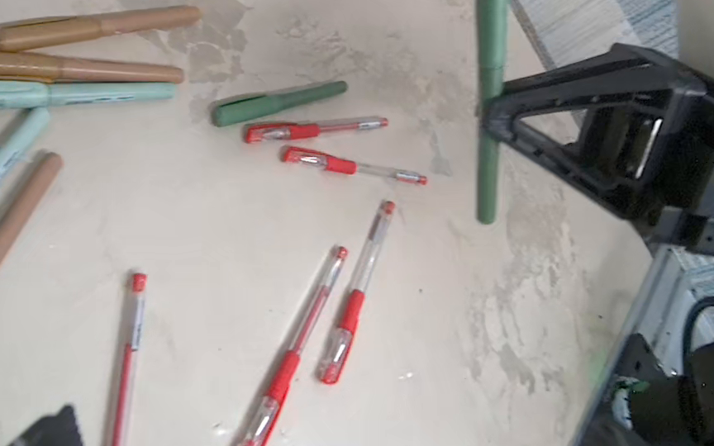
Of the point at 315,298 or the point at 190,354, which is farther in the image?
the point at 315,298

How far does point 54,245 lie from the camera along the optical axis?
0.29m

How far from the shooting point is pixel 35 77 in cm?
30.1

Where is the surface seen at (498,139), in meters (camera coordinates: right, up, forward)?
(0.068, 0.039, 0.270)

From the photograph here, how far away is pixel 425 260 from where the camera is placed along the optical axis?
0.48 metres

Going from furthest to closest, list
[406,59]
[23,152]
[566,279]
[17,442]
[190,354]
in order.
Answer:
[566,279] → [406,59] → [190,354] → [23,152] → [17,442]

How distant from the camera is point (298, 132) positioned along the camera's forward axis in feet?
1.37

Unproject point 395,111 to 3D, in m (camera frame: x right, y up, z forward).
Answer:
(0.034, 0.099, 0.511)

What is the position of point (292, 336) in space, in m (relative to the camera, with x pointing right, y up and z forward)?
(-0.044, -0.066, 0.374)

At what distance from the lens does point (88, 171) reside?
1.033 feet

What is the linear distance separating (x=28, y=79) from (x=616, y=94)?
1.004ft

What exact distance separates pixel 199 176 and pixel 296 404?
148mm

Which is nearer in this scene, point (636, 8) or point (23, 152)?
point (23, 152)

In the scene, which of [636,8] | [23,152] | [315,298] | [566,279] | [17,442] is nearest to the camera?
[17,442]

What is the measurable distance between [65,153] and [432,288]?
0.29 meters

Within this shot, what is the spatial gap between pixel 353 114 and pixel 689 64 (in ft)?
0.88

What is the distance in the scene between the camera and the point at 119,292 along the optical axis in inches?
12.19

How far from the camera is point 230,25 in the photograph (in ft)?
1.36

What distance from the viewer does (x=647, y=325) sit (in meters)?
0.69

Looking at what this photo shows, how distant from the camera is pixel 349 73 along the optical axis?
48.6cm

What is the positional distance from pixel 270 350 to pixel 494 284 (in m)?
0.25

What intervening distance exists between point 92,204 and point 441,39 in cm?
42.3
